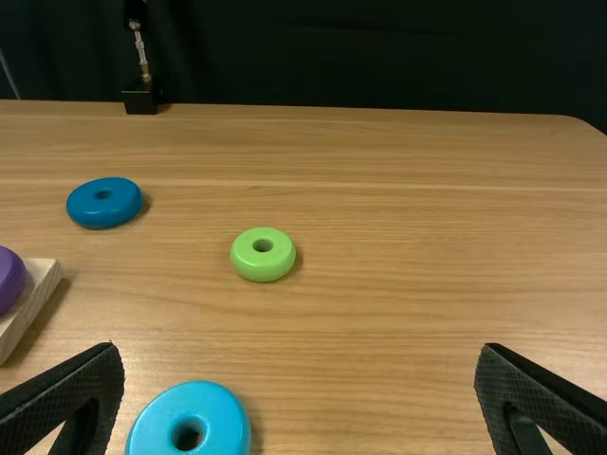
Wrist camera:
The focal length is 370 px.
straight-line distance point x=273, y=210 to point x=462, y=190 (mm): 214
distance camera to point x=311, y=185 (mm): 410
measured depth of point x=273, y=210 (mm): 372
